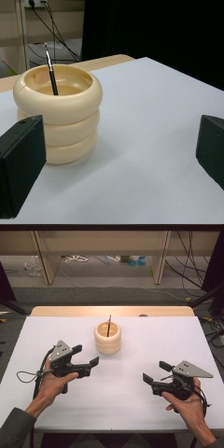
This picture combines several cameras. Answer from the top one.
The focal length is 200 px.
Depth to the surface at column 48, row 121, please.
Somewhere near 21.0 centimetres.

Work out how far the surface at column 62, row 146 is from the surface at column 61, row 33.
I get 168.1 centimetres.

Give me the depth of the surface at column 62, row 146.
23.6 centimetres.

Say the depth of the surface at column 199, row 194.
Depth: 25.2 centimetres.

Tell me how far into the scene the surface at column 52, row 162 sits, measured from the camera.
Depth: 24.5 centimetres.

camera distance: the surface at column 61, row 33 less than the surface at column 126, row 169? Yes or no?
no

